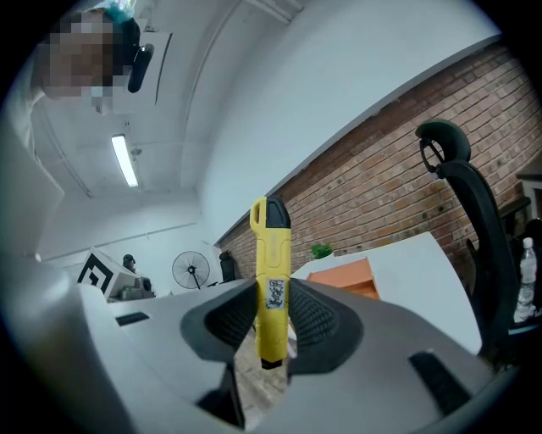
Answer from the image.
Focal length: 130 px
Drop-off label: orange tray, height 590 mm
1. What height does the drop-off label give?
The label gives a height of 590 mm.
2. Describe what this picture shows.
A gripper holds a yellow and black utility knife in a white-walled room with a brick section, an office chair, a fan and a person at the upper left.
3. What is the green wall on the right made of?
The wall on the right is not green; it is reddish-brown brick.
4. Give the 3D distance separating the box at pixel (347,279) and the knife at pixel (271,284). In mm, please.
approximately 382 millimetres
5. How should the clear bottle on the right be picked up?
Gently, around its body, kept upright.
